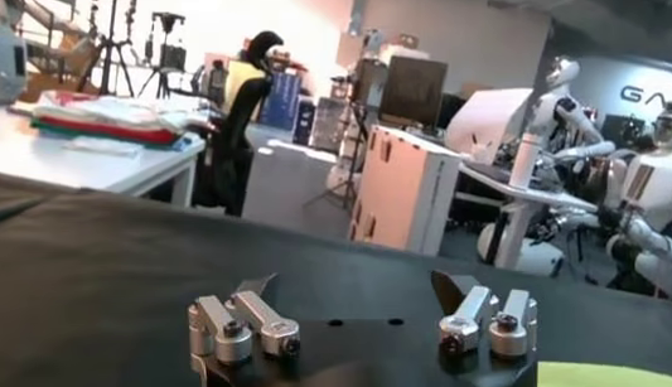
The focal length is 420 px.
Q: Estimate the real-world distance between the spot at 13,351 and the spot at 249,199. Spell it out.
A: Ten feet.
Q: Could you check if the spot at 110,344 is closer to the camera than 0.6 feet? Reply YES or NO.
A: NO.
Q: How far are the black table at 88,290 and the spot at 487,126 from each other? Spell it out.
A: Eight feet.
Q: What's the depth to the spot at 584,19? Spell it out.
A: Twenty-three feet.
Q: Given the spot at 249,199 and the spot at 618,238, return the one closer to the camera.
A: The spot at 618,238.
